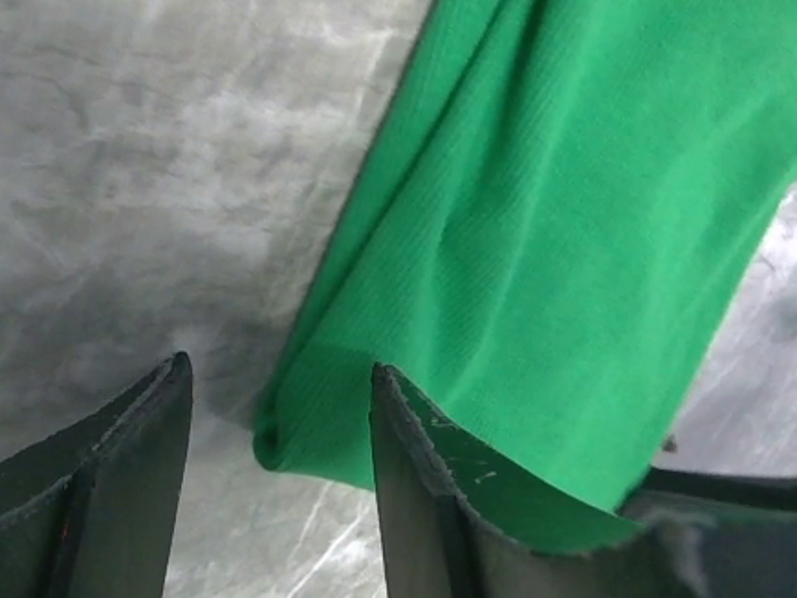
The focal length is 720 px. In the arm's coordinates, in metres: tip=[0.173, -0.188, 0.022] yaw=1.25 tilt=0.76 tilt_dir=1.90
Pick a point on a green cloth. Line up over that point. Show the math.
Green cloth: pixel (658, 39)
Going straight down, the gripper lands at: (241, 347)
Offset right in the image ≈ 0.114 m
Offset up in the image ≈ 0.061 m
Image right, in the arm's axes = (cos(yaw), sin(yaw)) = (cos(1.25), sin(1.25)) = (0.315, 0.949)
Image up, in the arm's axes = (-sin(yaw), cos(yaw)) = (-0.949, 0.315)
Move = offset right * image right + offset up * image up = 0.114 * (0.315, 0.949) + 0.061 * (-0.949, 0.315) = (-0.022, 0.127) m
New position = tip + move = (0.173, -0.188) + (-0.022, 0.127) = (0.151, -0.061) m
Distance to move = sqrt((-0.022)^2 + 0.127^2) = 0.129 m
Lined up to begin with (within 0.02 m)? 0.129 >= 0.02, so no
